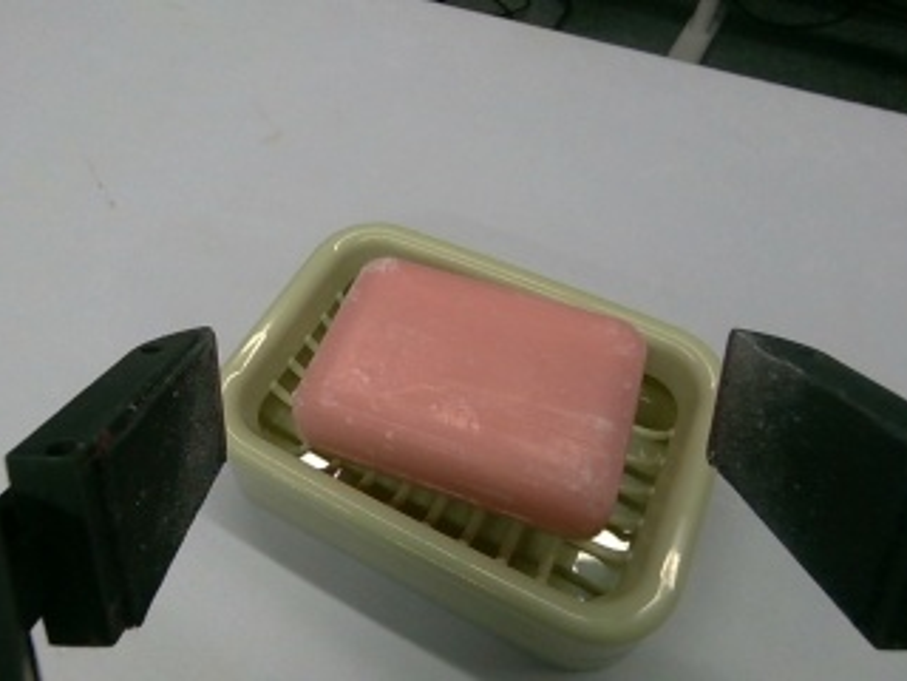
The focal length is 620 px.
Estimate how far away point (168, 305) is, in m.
0.217
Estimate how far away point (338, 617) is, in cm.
15.9
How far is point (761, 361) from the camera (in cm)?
8.7
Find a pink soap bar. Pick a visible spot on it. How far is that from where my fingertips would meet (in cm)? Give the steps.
Where the fingertips would meet: pixel (464, 376), depth: about 11.2 cm
Pink soap bar: pixel (471, 381), depth: about 14.2 cm
Forward = object depth - fingertip depth = 14.2 - 11.2 = 3.0 cm
Right of the fingertips: about 0.4 cm
Down from the fingertips: about 0.3 cm
Distance = sqrt(forward^2 + right^2 + down^2) = sqrt(3.0^2 + 0.4^2 + 0.3^2) = 3.0 cm
